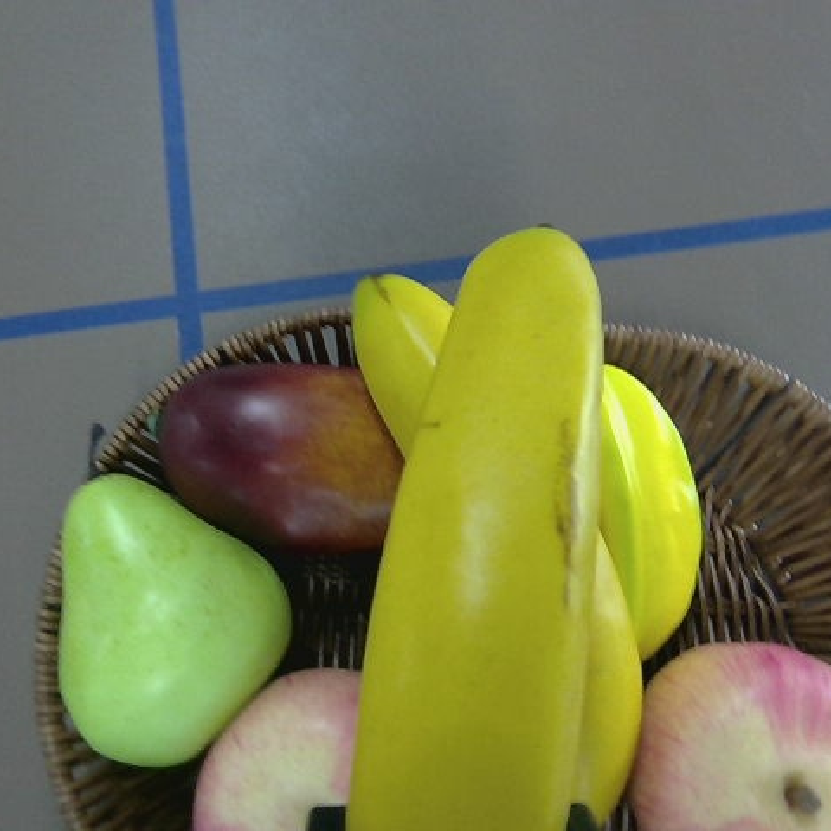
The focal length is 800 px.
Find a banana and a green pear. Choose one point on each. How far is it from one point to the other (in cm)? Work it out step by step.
Banana: pixel (478, 618), depth: about 12.8 cm
Green pear: pixel (175, 610), depth: about 24.0 cm
Gap in the image plane: about 8.1 cm
Depth gap = 24.0 - 12.8 = 11.2 cm
Total distance = sqrt(gap in the image plane^2 + depth gap^2) = sqrt(8.1^2 + 11.2^2) = 13.8 cm
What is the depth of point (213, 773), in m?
0.234
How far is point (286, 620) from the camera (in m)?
0.260
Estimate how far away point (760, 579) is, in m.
0.284
